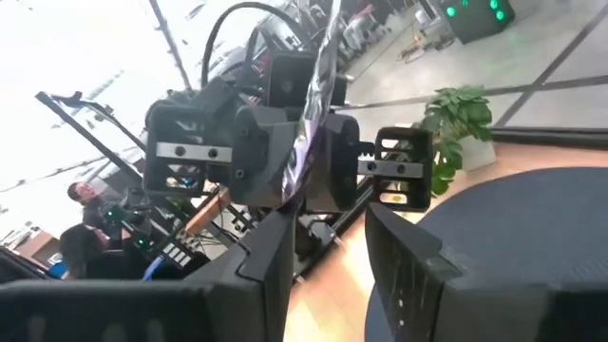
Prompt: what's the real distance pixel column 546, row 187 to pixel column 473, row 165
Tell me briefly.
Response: Best guess: 11.3 centimetres.

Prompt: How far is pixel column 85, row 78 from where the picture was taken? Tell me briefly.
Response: 337.4 centimetres from the camera.

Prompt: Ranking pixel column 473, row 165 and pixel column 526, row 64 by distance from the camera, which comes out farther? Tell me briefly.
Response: Pixel column 526, row 64, I'd say.

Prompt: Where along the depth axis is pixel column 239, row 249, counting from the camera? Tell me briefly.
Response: The camera is 7.1 centimetres from pixel column 239, row 249.

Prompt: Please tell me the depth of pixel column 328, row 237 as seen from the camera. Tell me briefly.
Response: Looks like 62.6 centimetres.

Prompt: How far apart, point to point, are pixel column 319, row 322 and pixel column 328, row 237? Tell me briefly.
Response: Somewhere around 17.1 centimetres.

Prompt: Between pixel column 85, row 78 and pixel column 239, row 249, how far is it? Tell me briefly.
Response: Looks like 421.3 centimetres.

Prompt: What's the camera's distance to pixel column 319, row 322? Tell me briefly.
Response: The camera is 49.8 centimetres from pixel column 319, row 322.

